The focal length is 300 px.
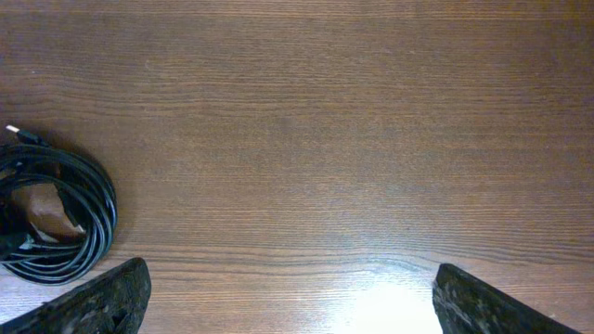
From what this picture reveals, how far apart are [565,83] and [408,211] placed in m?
0.236

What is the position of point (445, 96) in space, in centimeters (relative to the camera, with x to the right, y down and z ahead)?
(16.8, -7.7, 33.4)

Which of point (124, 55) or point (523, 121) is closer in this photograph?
point (124, 55)

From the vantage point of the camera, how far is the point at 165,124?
1.036ft

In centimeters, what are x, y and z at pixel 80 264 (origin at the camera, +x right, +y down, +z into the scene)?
(-21.7, 10.0, 30.2)

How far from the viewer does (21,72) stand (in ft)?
1.008

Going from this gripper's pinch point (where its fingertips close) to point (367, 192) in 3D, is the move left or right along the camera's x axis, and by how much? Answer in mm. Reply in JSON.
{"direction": "right", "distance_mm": 79}

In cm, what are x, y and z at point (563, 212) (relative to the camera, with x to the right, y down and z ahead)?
(30.9, 5.4, 34.1)

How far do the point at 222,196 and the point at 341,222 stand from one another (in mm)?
130

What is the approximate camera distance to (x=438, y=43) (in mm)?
334

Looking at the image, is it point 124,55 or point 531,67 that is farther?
point 531,67

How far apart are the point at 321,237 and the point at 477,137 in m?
0.207

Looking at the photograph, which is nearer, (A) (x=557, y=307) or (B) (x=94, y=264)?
(B) (x=94, y=264)

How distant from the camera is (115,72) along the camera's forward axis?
313 millimetres

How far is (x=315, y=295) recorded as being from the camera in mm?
324

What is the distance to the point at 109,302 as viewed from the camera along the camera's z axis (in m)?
0.075

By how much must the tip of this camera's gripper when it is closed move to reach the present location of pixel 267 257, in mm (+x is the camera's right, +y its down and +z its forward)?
(-28, 63, 226)

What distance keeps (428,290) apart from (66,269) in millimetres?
380

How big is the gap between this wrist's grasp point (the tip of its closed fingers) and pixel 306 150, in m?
0.236

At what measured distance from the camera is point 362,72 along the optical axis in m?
0.329

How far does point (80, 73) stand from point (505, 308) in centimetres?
38.6

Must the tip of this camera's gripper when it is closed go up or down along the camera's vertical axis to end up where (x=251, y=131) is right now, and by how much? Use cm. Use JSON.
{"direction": "up", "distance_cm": 7.2}

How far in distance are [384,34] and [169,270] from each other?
344 mm

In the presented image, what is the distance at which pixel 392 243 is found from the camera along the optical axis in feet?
1.080

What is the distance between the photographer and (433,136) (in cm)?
33.3
